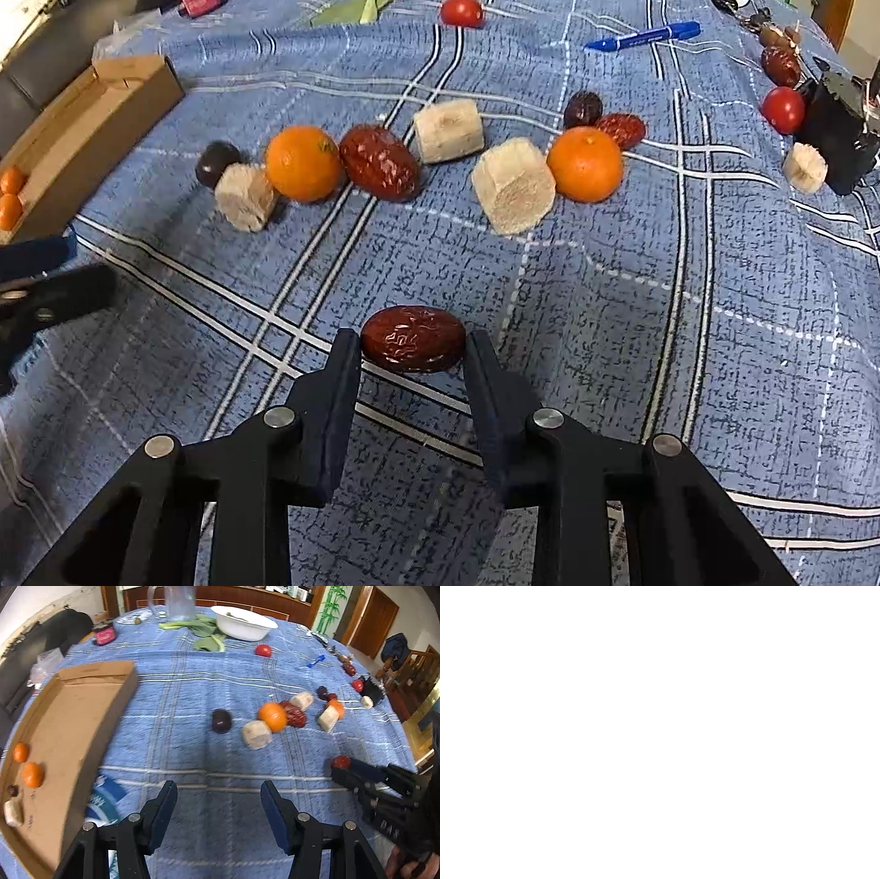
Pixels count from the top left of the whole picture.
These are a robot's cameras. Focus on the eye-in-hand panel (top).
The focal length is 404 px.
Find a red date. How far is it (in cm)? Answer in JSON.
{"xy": [412, 338], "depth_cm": 11.5}
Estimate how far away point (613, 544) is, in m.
0.085
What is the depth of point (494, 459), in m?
0.073
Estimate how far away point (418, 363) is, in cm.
11.4
